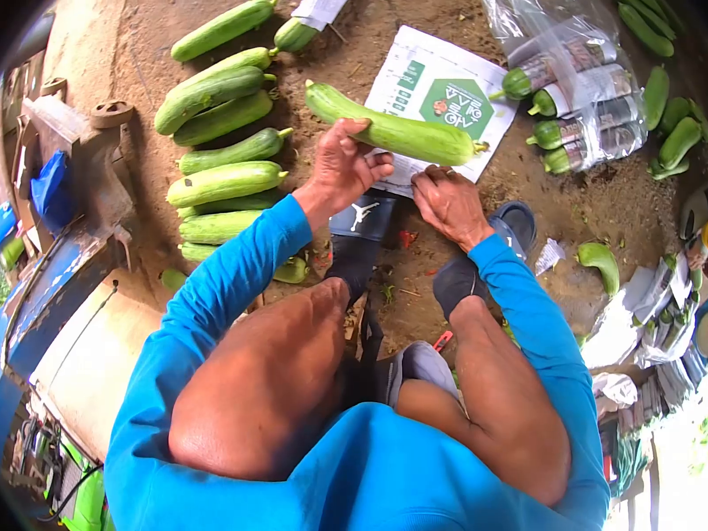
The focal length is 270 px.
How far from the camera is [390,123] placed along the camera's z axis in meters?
0.306

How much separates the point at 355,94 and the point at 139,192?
25.68 inches

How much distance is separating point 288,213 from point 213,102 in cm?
24.9

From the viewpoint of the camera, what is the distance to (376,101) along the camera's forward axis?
0.389m

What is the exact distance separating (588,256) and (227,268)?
25.66 inches

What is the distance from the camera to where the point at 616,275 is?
0.416 metres

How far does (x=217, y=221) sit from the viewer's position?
46.5 centimetres

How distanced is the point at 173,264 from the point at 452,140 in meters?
0.825

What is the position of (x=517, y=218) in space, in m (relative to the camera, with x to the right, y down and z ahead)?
(0.291, -0.088, 0.419)

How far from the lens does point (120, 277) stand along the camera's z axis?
81.5cm

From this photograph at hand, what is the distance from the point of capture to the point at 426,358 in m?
0.487

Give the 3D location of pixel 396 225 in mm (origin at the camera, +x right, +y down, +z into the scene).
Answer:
(85, -80, 538)

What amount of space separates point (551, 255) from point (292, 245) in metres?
0.525

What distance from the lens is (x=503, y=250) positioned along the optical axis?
0.357m

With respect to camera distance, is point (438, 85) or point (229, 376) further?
point (438, 85)

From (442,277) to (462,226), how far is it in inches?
6.72

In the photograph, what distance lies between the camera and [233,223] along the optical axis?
0.458 metres

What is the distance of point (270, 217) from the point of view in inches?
12.60

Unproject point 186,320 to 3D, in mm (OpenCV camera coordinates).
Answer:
(-187, 58, 255)
